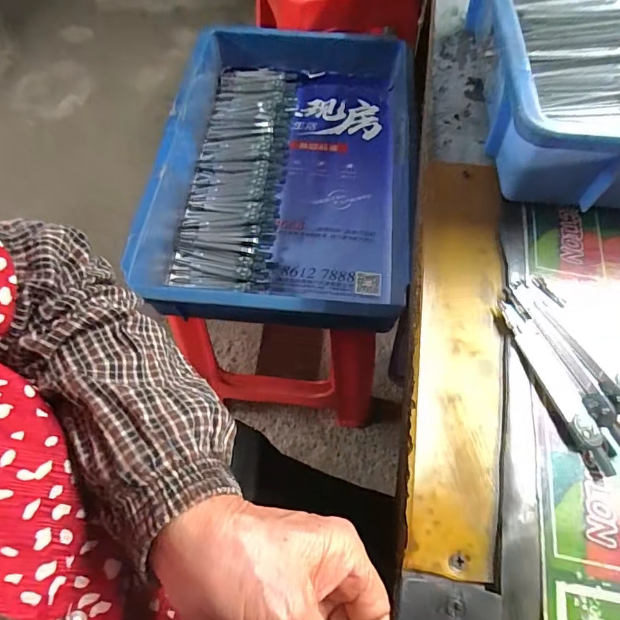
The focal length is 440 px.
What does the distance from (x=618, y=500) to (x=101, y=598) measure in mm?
279

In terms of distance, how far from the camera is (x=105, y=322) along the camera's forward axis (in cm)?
27.5

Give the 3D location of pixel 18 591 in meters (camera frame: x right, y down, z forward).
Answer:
(-0.127, 0.123, 0.192)

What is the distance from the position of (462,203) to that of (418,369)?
14.0 centimetres

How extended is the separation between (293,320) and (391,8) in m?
0.631

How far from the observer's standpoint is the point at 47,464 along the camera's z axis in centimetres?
21.6

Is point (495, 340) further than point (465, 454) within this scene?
Yes

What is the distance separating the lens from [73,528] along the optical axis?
0.223m

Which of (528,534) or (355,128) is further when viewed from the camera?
(355,128)

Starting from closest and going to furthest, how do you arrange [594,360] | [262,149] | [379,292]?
[594,360]
[379,292]
[262,149]

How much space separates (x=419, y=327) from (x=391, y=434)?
63.1 cm

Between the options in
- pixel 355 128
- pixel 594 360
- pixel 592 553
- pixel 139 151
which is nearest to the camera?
pixel 592 553

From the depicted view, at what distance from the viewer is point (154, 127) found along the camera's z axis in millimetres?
1597

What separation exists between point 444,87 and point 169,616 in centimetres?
46.6

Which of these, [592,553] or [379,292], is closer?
[592,553]

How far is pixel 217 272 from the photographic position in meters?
0.492

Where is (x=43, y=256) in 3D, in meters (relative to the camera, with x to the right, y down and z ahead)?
(-0.162, -0.033, 0.267)

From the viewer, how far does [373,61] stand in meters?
0.618

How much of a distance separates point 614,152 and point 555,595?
0.250 m

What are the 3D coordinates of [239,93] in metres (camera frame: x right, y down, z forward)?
(-0.099, -0.307, 0.620)

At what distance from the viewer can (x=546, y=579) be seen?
0.218m

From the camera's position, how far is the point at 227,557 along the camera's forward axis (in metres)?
0.184

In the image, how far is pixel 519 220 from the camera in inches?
12.83
